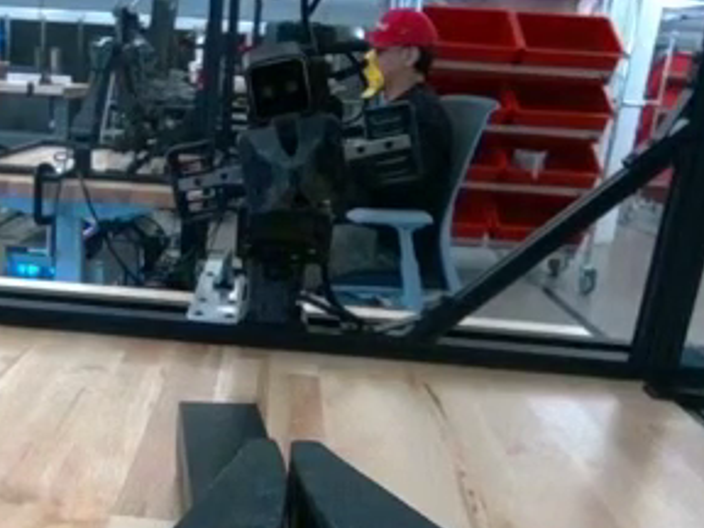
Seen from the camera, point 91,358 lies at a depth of 26.6 in.
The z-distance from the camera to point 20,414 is 21.7 in.
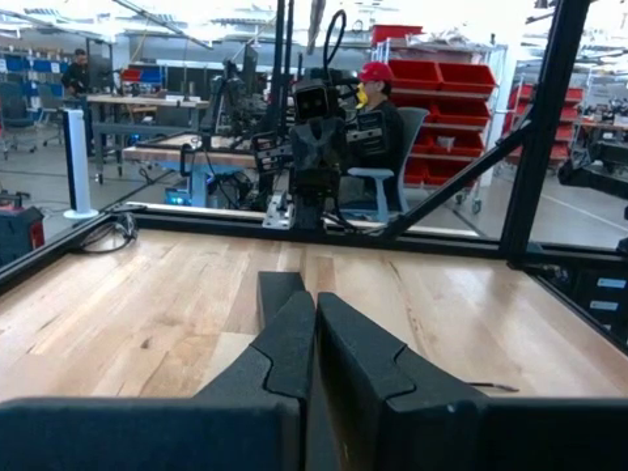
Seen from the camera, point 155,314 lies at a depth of 18.7 in.
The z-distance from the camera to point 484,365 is 17.3 in.
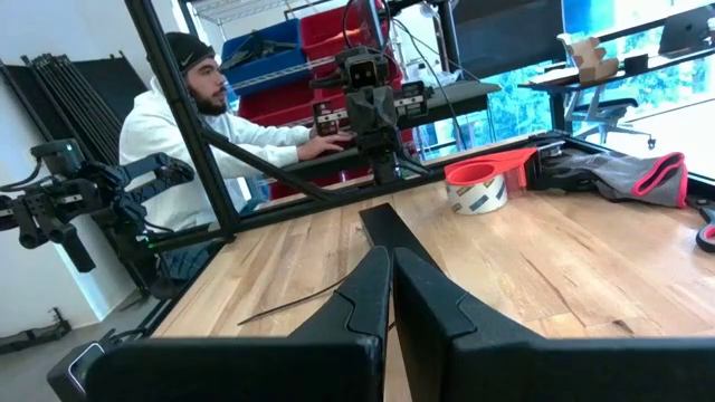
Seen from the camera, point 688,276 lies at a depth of 12.9 in.
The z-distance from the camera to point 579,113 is 106.9 in.
